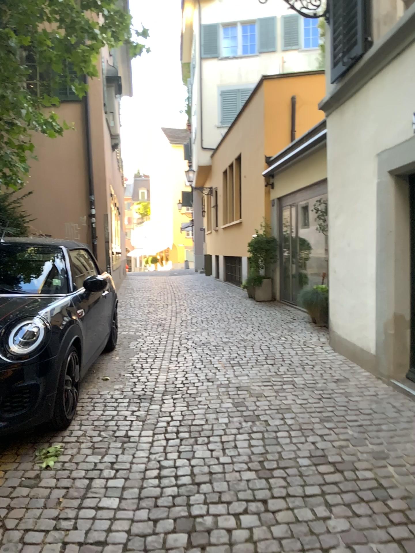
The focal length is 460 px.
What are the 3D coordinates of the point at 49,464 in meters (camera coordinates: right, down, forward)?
(-0.96, 1.19, 2.80)

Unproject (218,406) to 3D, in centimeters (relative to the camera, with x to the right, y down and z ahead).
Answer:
(10, 112, 378)

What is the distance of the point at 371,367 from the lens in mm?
4395

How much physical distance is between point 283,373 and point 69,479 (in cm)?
252

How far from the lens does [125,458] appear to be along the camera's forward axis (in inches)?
114

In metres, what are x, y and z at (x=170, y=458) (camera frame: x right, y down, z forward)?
(-0.23, 1.19, 2.90)

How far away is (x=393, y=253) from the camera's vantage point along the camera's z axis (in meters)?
4.02

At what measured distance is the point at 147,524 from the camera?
7.24 feet

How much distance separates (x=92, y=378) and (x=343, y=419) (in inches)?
96.0

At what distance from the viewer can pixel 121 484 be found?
259 centimetres

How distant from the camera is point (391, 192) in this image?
4.02 m

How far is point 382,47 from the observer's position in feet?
12.6

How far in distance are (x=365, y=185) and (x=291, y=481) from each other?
2.95 m

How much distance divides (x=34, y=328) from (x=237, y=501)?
1673mm

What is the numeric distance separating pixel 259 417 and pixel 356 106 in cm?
320

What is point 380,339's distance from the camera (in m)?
4.16

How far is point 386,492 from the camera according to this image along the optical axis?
2367mm

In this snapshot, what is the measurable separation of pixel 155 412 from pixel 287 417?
1.04 meters
